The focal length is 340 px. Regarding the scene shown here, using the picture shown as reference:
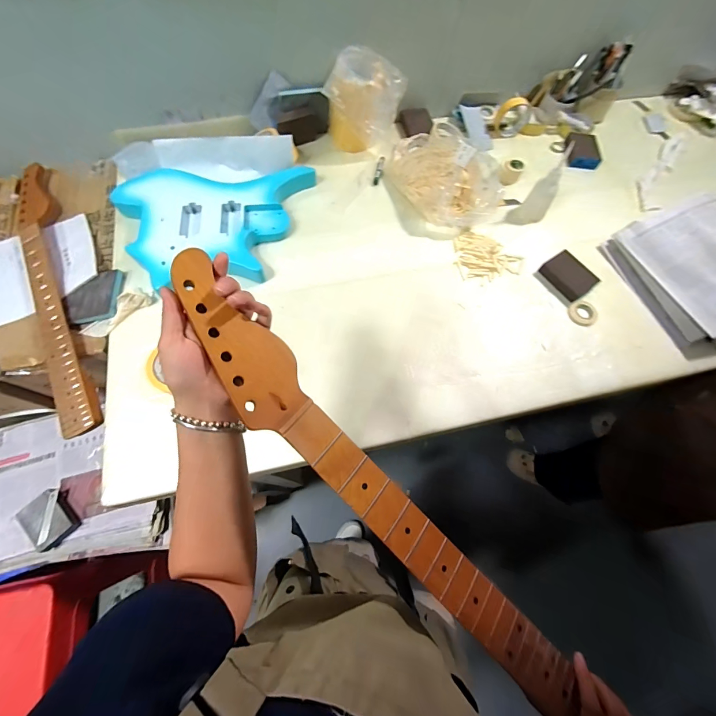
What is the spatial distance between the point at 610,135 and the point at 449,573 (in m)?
1.114

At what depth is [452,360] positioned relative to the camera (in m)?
0.634

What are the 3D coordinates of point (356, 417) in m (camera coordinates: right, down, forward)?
(-0.002, 0.102, 0.584)

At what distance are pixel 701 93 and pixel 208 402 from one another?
141.2cm

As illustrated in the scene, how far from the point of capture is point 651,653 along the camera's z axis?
952 mm

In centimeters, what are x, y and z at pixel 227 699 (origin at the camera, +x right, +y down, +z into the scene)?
(-6.9, 18.0, 17.8)

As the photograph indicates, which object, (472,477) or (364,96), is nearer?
(364,96)

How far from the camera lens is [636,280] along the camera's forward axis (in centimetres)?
69.9

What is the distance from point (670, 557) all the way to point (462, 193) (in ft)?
4.144

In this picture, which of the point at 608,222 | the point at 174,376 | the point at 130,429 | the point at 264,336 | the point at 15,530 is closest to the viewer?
the point at 174,376

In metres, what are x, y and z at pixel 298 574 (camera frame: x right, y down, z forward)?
(-0.084, 0.308, 0.481)

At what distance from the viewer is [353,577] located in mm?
484

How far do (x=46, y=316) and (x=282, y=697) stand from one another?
0.755 meters

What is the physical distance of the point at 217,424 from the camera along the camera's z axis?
1.004ft

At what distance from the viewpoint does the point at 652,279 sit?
68.2cm

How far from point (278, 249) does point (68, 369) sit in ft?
1.453

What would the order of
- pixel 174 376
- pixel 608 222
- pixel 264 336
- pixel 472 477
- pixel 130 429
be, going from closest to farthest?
pixel 174 376
pixel 264 336
pixel 130 429
pixel 608 222
pixel 472 477

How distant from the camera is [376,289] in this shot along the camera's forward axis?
0.686m

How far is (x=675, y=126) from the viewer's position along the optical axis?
89.5 cm

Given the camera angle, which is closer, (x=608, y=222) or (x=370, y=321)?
(x=370, y=321)

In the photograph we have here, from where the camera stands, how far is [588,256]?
0.738 m

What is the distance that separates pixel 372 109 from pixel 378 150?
97 millimetres

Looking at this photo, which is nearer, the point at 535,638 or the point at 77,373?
the point at 535,638
